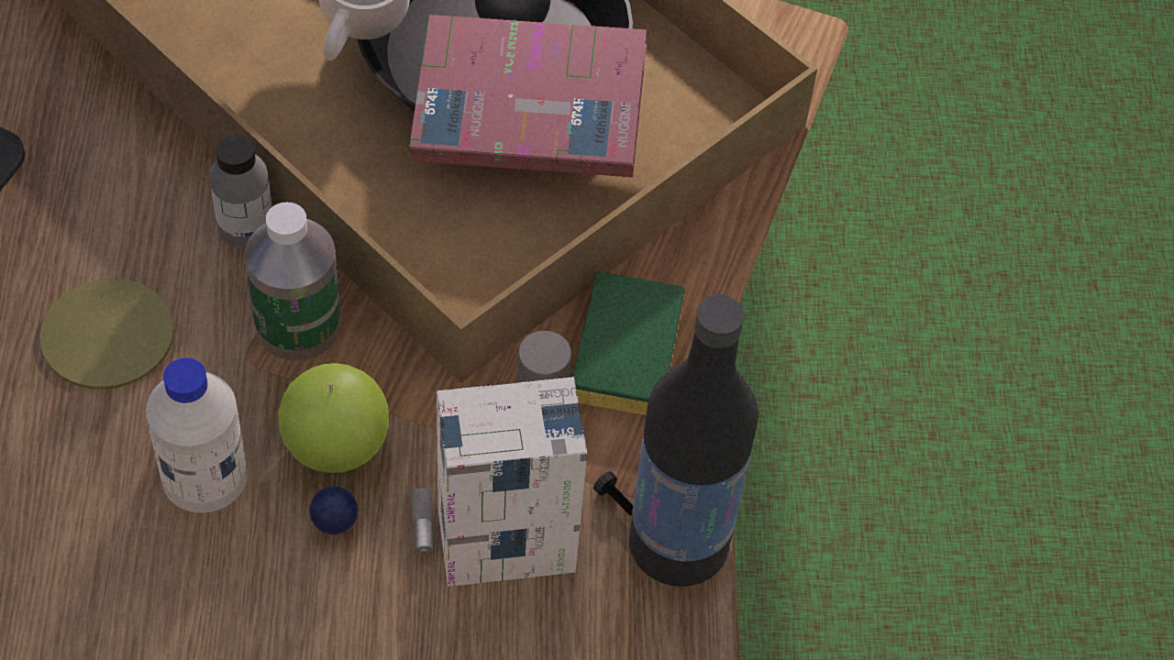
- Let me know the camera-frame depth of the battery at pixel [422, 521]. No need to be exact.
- roughly 1.5 metres
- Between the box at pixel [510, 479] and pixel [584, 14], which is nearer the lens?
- the box at pixel [510, 479]
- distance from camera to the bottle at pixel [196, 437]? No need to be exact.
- roughly 1.5 metres
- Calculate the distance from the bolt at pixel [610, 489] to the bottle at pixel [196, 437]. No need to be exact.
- roughly 0.3 metres
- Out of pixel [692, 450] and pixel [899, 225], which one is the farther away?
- pixel [899, 225]
